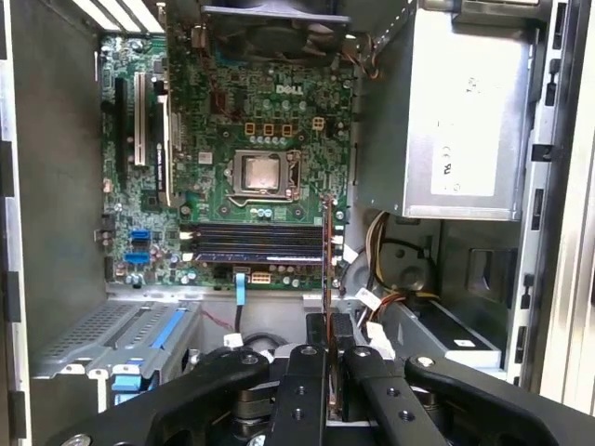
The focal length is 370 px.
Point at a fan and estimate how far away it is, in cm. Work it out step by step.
Location: (292, 32)
Edges: (209, 32), (345, 32)
Apparent size = 345 - 209 = 136 px
Real size ~ 9.3 cm
Distance = focal length * real size / apparent size = 370 * 9.3 / 136 = 25.3 cm
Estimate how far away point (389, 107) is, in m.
0.278
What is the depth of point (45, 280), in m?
0.277
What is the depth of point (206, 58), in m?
0.355
